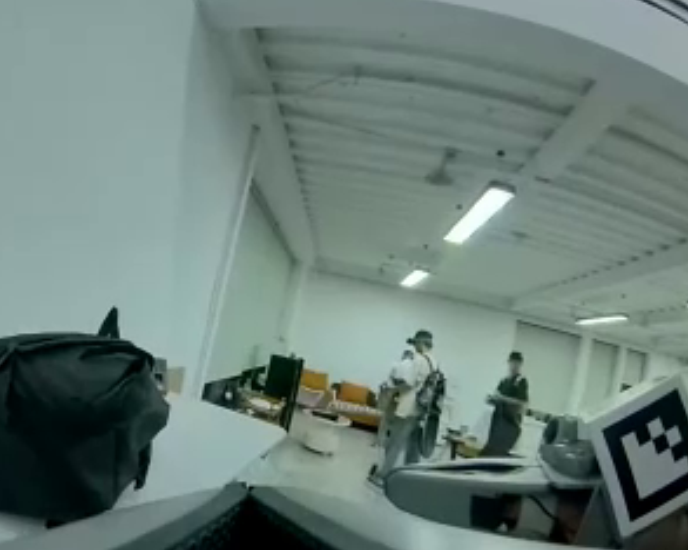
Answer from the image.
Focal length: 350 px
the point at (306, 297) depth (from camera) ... 4.95 meters
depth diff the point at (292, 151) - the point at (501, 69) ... 1.33 meters
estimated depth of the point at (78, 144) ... 0.87 meters
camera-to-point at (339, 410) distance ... 4.53 meters
